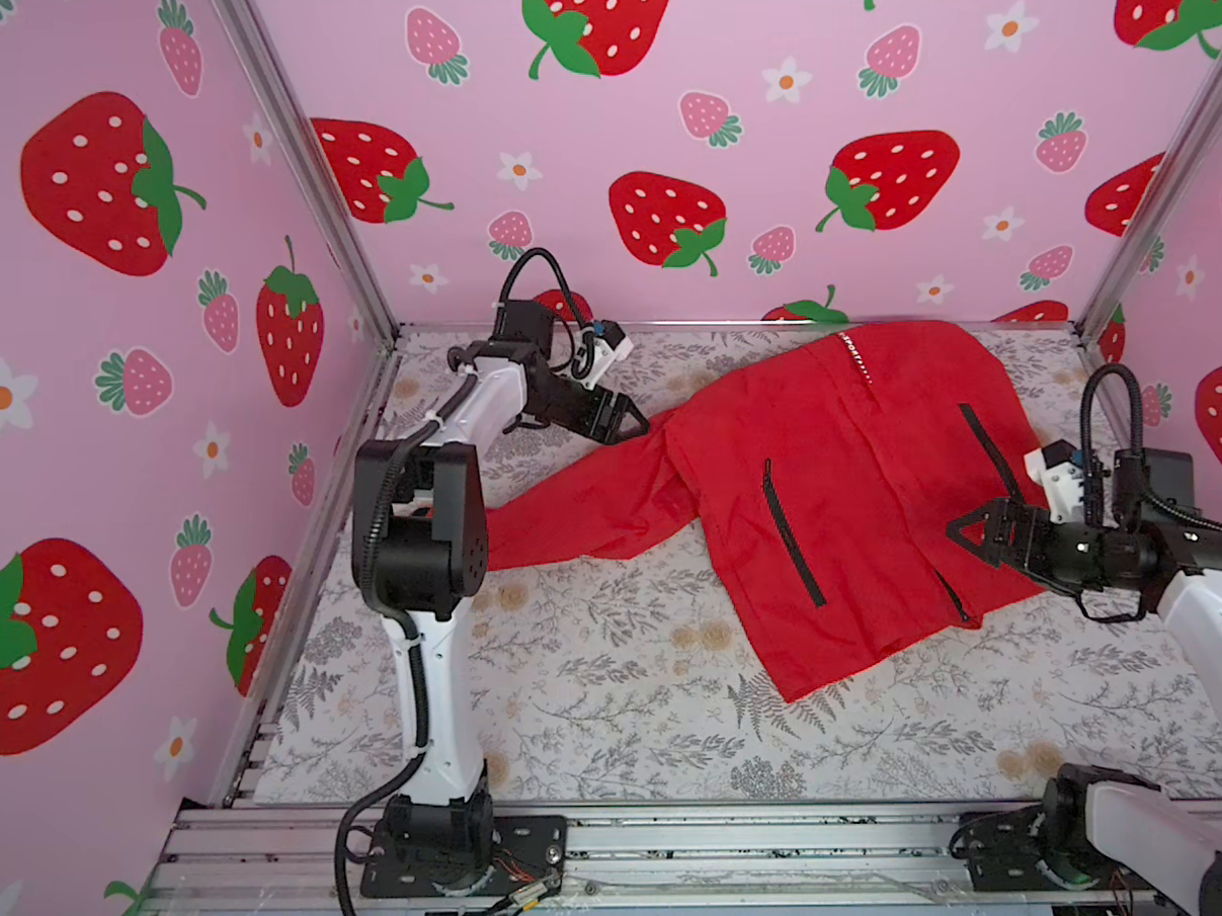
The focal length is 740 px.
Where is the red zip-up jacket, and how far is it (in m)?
(825, 481), 0.964 m
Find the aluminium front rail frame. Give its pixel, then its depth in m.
(275, 883), 0.735 m
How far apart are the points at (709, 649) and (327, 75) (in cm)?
86.7
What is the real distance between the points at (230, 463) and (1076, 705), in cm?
101.6
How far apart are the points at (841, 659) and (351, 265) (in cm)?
90.3
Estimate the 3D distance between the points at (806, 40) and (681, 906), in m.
0.97
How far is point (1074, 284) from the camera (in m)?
1.21
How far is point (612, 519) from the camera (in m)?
0.96
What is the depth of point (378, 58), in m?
0.93
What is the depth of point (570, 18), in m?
0.90
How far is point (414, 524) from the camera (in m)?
0.58
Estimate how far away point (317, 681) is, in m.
0.87
